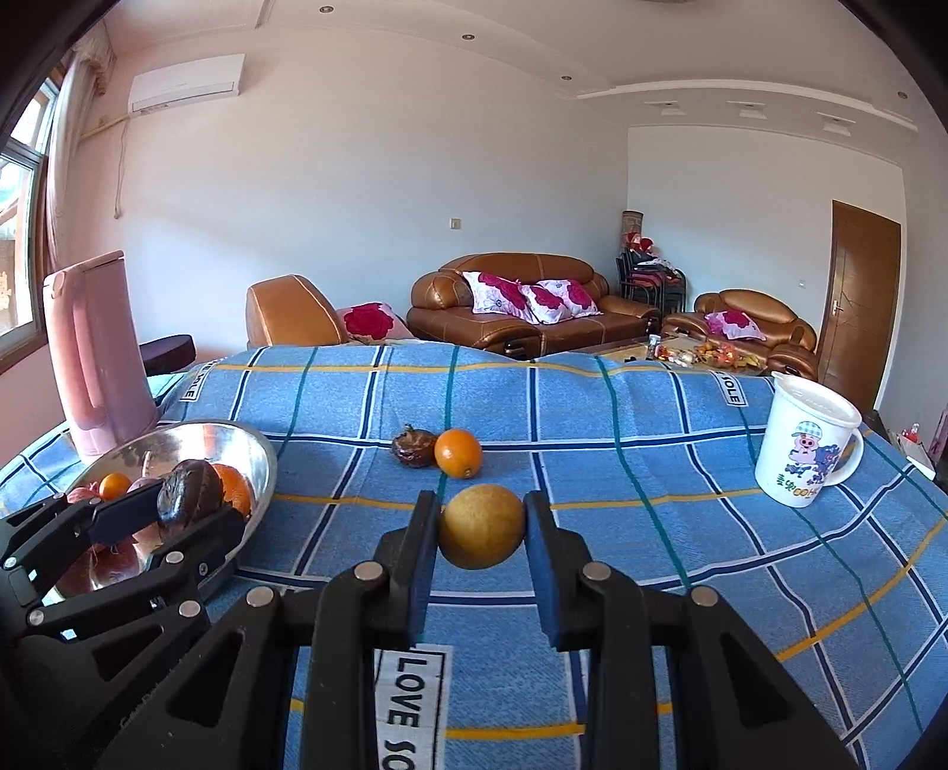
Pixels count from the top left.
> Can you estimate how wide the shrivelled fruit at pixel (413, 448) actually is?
roughly 37 millimeters
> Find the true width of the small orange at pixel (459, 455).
roughly 37 millimeters
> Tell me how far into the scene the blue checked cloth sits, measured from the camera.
roughly 309 millimeters
